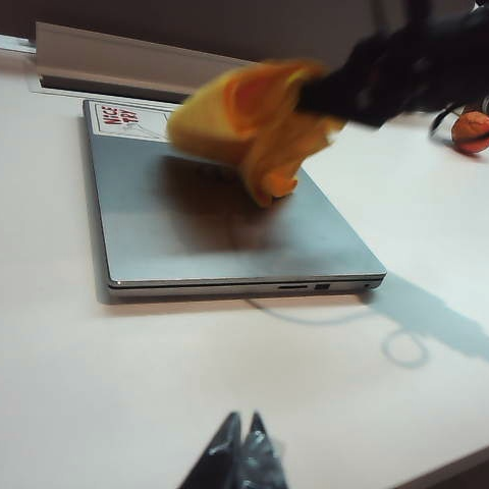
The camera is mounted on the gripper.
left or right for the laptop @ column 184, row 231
Left.
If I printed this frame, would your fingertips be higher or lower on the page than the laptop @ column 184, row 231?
Lower.
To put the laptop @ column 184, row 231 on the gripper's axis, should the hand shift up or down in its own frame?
Down.
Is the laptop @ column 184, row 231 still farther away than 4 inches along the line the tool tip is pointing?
Yes.
